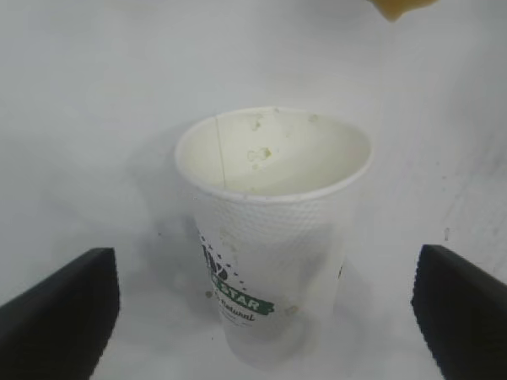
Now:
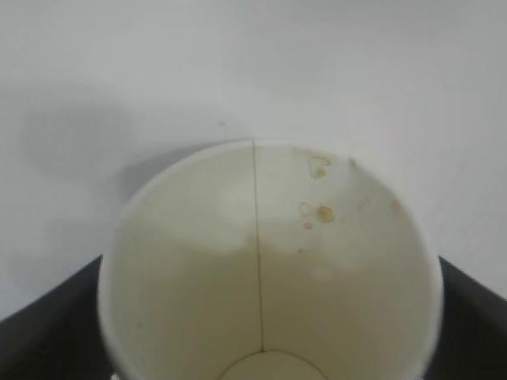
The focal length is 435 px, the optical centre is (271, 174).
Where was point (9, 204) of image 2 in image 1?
[86, 157]
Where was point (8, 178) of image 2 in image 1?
[91, 137]
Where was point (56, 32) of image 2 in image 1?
[151, 40]
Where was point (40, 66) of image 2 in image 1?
[136, 60]
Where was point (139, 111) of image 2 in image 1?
[195, 95]
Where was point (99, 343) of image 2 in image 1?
on the gripper
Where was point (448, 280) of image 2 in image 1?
on the gripper
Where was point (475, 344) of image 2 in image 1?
on the gripper
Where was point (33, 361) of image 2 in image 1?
on the gripper
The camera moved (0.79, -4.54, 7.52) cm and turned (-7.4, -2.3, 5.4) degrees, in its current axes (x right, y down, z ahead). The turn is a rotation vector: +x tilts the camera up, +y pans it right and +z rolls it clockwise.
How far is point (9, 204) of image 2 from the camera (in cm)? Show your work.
In image 1: (86, 157)
Lens distortion: small
Without the rotation = (86, 157) rotated by (7.4, 2.3, -5.4) degrees = (101, 118)
Shift in x = 101 − 9 = 92 px
Pixels from centre = 101 − 271 = -170 px
Depth = (focal length × move right − pixels from centre × move ahead) ÷ shift = (435 × 0.79 − (-170) × 7.52) ÷ 92 = (343.65 − (-1278.4)) ÷ 92 = 1622.05 ÷ 92 = 17.6 cm
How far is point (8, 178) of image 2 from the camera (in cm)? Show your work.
In image 1: (91, 137)
Lens distortion: small
Without the rotation = (91, 137) rotated by (7.4, 2.3, -5.4) degrees = (103, 97)
Shift in x = 103 − 8 = 95 px
Pixels from centre = 103 − 271 = -168 px
Depth = (focal length × move right − pixels from centre × move ahead) ÷ shift = (435 × 0.79 − (-168) × 7.52) ÷ 95 = (343.65 − (-1263.36)) ÷ 95 = 1607.01 ÷ 95 = 16.9 cm
